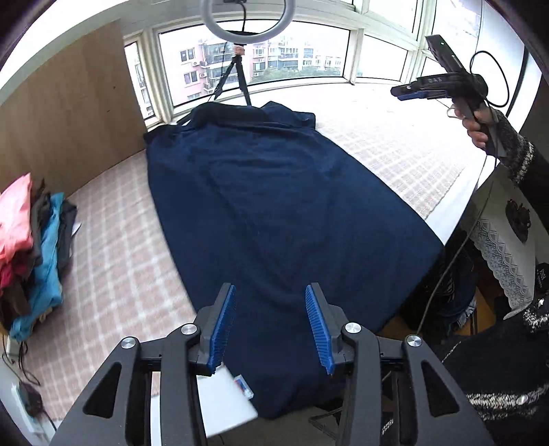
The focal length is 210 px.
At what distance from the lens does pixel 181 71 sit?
463 mm

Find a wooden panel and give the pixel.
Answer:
(69, 113)

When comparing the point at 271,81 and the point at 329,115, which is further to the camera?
the point at 271,81

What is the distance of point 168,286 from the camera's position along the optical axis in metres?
0.267

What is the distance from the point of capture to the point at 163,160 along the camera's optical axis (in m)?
0.393

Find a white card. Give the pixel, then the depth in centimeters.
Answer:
[226,401], 19.0 centimeters

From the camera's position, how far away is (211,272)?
27.4 centimetres

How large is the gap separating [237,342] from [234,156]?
33.5 centimetres

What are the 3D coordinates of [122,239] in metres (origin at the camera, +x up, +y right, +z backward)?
(-0.014, -0.263, -0.307)

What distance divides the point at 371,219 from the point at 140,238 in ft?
1.273

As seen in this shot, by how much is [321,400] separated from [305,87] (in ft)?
2.956

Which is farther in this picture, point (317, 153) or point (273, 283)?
point (317, 153)

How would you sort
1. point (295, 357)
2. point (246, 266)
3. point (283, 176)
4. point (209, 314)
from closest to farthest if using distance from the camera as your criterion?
1. point (209, 314)
2. point (295, 357)
3. point (246, 266)
4. point (283, 176)

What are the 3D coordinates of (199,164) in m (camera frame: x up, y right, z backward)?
(0.130, -0.139, -0.377)

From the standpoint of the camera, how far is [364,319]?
24.1cm

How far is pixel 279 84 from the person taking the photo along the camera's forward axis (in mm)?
653

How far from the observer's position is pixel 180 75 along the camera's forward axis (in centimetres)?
47.3

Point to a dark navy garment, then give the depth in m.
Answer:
[271,220], 0.318 m

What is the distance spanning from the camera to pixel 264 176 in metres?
0.371
